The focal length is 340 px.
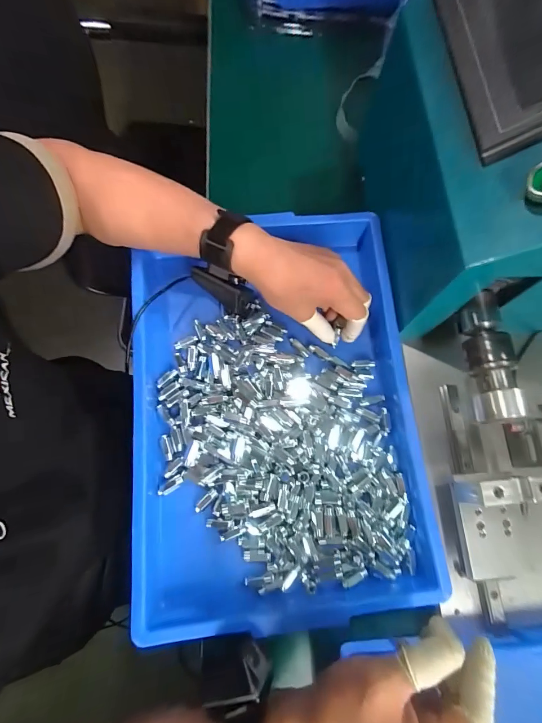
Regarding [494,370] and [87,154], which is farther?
[87,154]

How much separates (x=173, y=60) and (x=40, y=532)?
951mm

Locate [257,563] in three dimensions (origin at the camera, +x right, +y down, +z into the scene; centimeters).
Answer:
(-1.4, 20.7, 33.1)

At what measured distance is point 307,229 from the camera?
1.383ft

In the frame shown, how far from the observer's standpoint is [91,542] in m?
0.345

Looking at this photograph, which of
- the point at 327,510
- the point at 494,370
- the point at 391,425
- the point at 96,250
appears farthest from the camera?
the point at 96,250

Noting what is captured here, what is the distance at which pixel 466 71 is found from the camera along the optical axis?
0.954 ft

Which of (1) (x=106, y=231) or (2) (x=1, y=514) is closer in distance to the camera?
(2) (x=1, y=514)

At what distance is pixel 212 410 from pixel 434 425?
0.810ft

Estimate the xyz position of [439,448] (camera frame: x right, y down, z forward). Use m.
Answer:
(0.185, 0.097, 0.359)

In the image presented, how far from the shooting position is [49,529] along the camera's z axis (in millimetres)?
273

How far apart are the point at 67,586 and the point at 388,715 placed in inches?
11.03

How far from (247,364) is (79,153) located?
0.879 ft

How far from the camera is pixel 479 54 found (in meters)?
0.288

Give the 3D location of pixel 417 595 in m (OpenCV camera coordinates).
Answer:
(0.136, 0.218, 0.294)

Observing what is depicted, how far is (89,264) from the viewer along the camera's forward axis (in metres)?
1.088

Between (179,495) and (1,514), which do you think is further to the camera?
(179,495)

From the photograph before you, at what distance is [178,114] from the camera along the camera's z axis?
0.916 metres

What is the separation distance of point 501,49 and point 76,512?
1.762 feet

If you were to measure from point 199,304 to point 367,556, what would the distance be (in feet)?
1.115

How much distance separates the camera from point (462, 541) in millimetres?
299

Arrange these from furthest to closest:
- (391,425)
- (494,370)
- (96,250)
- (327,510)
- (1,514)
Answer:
1. (96,250)
2. (391,425)
3. (327,510)
4. (494,370)
5. (1,514)

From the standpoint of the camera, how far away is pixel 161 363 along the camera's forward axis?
390 mm
